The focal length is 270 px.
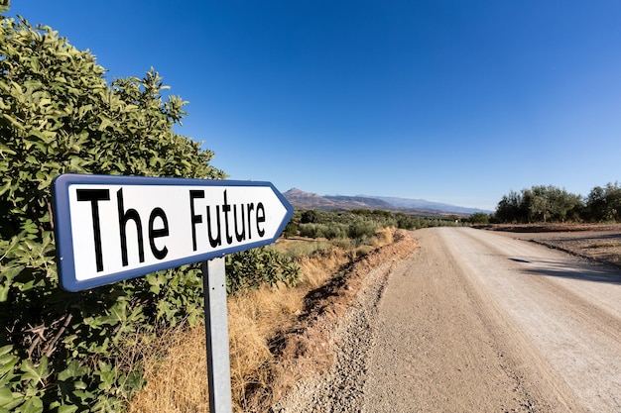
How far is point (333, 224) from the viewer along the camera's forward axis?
78.9 feet

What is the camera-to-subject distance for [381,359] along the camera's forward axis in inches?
135

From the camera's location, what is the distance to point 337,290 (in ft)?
18.9

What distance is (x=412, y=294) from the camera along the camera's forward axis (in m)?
5.90

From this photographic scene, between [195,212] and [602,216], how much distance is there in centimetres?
4589

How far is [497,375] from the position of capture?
10.0 feet

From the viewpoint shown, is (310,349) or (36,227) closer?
(36,227)

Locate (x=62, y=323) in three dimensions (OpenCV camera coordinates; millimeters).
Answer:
(-1951, 919, 2135)

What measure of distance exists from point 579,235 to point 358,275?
56.0ft

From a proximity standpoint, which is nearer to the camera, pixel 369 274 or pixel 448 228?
pixel 369 274

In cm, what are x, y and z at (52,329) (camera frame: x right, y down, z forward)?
(-206, 98, 216)

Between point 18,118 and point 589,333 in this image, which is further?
point 589,333

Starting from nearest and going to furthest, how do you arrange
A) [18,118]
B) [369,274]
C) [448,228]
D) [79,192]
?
1. [79,192]
2. [18,118]
3. [369,274]
4. [448,228]

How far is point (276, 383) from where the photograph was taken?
274cm

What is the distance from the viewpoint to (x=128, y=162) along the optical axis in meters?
2.51

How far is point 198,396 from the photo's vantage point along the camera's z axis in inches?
94.5

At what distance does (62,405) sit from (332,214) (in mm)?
37543

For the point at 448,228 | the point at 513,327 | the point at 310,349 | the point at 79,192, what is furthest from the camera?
the point at 448,228

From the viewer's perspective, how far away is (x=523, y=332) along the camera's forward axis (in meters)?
4.08

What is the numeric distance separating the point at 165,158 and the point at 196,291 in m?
1.50

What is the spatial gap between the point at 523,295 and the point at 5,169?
7786 millimetres

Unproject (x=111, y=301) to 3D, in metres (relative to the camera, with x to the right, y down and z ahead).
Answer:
(-1.44, 0.69, 1.97)

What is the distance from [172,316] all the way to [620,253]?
1396 cm
